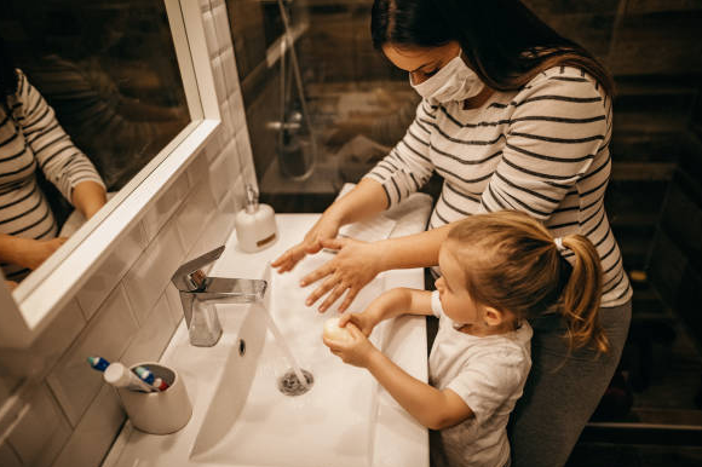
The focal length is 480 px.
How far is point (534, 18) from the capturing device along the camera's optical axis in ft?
2.97

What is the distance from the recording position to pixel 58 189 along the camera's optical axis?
74 centimetres

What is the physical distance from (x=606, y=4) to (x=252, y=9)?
3.40 ft

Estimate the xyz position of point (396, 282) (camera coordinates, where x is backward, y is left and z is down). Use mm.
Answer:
(-1085, -102, 110)

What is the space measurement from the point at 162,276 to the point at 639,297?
6.37ft

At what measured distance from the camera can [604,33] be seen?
4.85ft

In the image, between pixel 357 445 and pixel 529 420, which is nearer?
pixel 357 445

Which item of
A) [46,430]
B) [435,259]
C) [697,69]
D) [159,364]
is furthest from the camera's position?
[697,69]

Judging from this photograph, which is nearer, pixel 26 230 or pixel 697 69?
pixel 26 230

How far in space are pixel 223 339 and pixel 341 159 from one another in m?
0.86

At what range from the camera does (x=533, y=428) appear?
3.29 ft

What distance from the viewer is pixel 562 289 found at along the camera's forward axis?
88cm

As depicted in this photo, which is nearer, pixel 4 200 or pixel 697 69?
pixel 4 200

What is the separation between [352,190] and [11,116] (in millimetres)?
741

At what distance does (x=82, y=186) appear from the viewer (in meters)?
0.77

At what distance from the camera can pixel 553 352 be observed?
3.30ft

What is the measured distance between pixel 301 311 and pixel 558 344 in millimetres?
553

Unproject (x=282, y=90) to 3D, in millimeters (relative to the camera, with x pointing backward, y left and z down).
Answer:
(-1511, 213, -448)

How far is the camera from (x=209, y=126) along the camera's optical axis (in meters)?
1.11

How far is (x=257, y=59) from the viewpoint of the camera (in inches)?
53.9

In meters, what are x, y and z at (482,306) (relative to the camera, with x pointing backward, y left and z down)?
(-0.81, -0.22, 0.12)

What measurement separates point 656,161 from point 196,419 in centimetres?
178

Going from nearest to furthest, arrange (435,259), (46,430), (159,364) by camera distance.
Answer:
(46,430) → (159,364) → (435,259)
